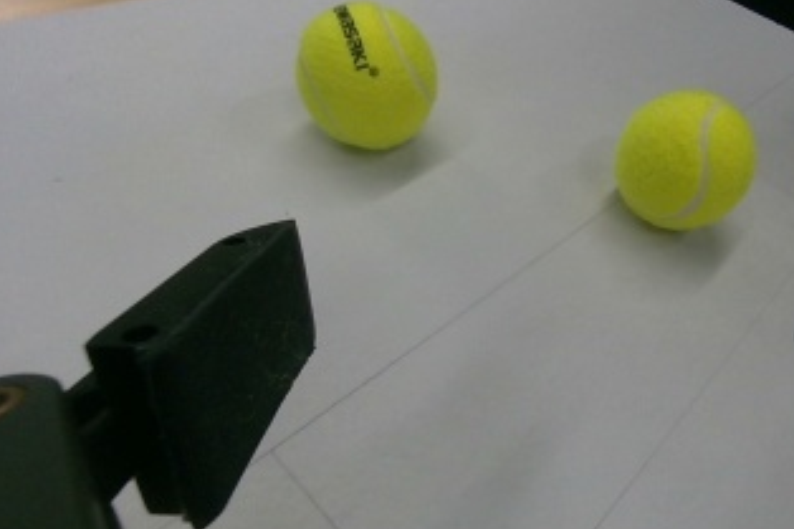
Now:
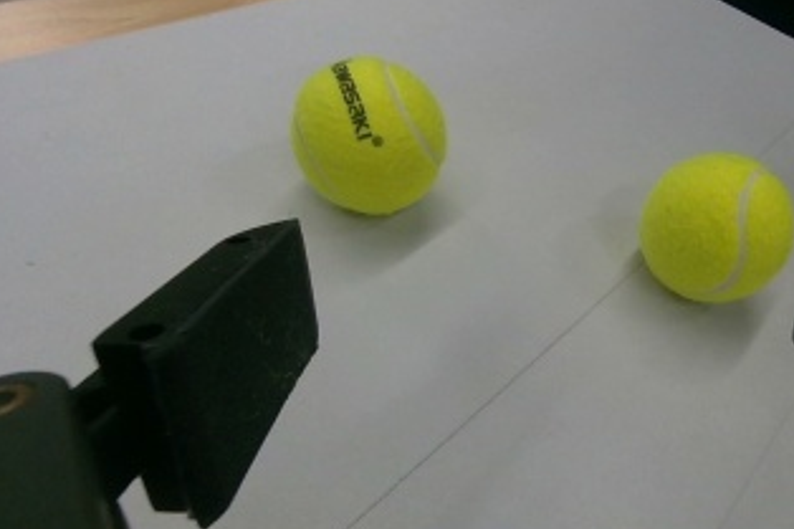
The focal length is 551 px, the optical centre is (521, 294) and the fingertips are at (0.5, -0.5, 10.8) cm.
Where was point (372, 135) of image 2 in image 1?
[369, 66]
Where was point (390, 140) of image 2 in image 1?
[385, 71]
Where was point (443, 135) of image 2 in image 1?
[434, 73]
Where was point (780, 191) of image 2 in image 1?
[740, 120]
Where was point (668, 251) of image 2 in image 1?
[639, 177]
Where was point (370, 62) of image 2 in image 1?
[368, 4]
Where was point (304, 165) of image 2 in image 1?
[308, 98]
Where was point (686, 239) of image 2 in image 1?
[654, 163]
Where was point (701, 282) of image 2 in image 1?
[669, 205]
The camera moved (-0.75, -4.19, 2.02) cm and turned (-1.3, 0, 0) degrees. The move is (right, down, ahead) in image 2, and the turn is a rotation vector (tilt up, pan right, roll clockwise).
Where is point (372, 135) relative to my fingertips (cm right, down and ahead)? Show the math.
Same point in image 1: (369, 66)
Lens distortion: small
Without the rotation = (369, 66) rotated by (1.3, 0, 0) degrees = (368, 51)
Disparity in y = 51 − 135 = -84 px
Pixels from centre = 51 − 294 = -243 px
Depth = (focal length × move down − pixels from centre × move ahead) ÷ disparity = (551 × (-4.19) − (-243) × 2.02) ÷ (-84) = (-2308.69 − (-490.86)) ÷ (-84) = -1817.83 ÷ (-84) = 21.6 cm
Right of the camera = (x − centre x) × depth ÷ focal length = (372 − 521) × 21.6 ÷ 551 = -5.8 cm
Down from the camera = (y − centre y) × depth ÷ focal length = (135 − 294) × 21.6 ÷ 551 = -6.2 cm
Offset = (right, down, depth) − fingertips = (-5.8, -6.2, 21.6) − (0.5, -0.5, 10.8) = (-6.3, -5.7, 10.8) cm
Between the fingers? no
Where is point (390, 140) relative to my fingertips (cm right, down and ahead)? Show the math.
Same point in image 1: (385, 71)
Lens distortion: small
Without the rotation = (385, 71) rotated by (1.3, 0, 0) degrees = (384, 56)
Disparity in y = 56 − 140 = -84 px
Pixels from centre = 56 − 294 = -238 px
Depth = (focal length × move down − pixels from centre × move ahead) ÷ disparity = (551 × (-4.19) − (-238) × 2.02) ÷ (-84) = (-2308.69 − (-480.76)) ÷ (-84) = -1827.93 ÷ (-84) = 21.8 cm
Right of the camera = (x − centre x) × depth ÷ focal length = (390 − 521) × 21.8 ÷ 551 = -5.2 cm
Down from the camera = (y − centre y) × depth ÷ focal length = (140 − 294) × 21.8 ÷ 551 = -6.1 cm
Offset = (right, down, depth) − fingertips = (-5.2, -6.1, 21.8) − (0.5, -0.5, 10.8) = (-5.7, -5.6, 11.0) cm
Between the fingers? no
